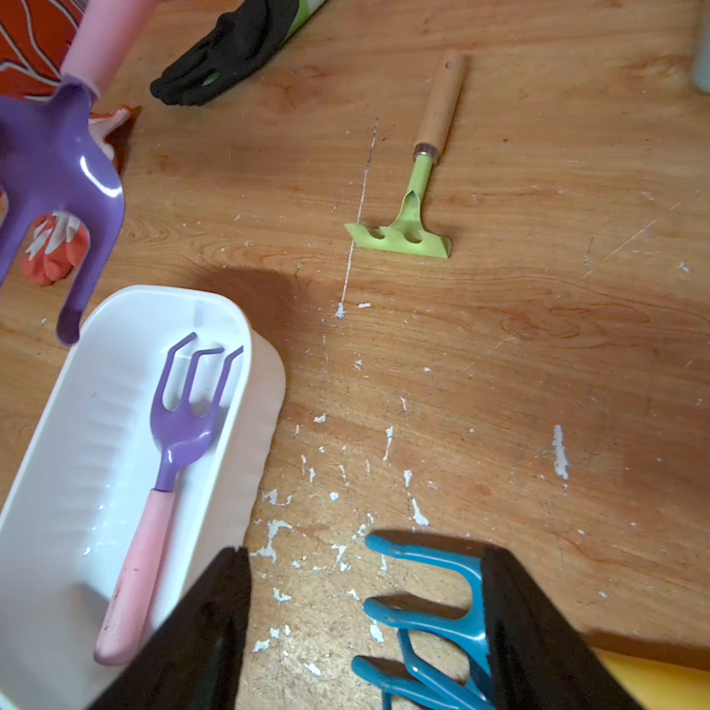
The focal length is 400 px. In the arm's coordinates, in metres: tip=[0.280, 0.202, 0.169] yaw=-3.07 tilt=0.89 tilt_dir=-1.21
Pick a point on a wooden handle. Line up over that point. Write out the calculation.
Wooden handle: pixel (449, 72)
Where the gripper would land: (462, 539)
Gap right in the image ≈ 0.017 m (measured parallel to the ground, though from here the point appears left of the landing spot)
Gap up in the image ≈ 0.324 m
Image right, in the arm's axes = (cos(yaw), sin(yaw)) = (cos(-3.07), sin(-3.07)) = (-0.997, -0.072)
Image up, in the arm's axes = (-sin(yaw), cos(yaw)) = (0.072, -0.997)
Move = gap right × image right + gap up × image up = 0.017 × (-0.997, -0.072) + 0.324 × (0.072, -0.997) = (0.006, -0.324) m
Goal = tip + move = (0.280, 0.202) + (0.006, -0.324) = (0.286, -0.122) m
Length of the move = √(0.006² + (-0.324)²) = 0.324 m
Lined up before moving (within 0.02 m)? 0.324 ≥ 0.02, so no
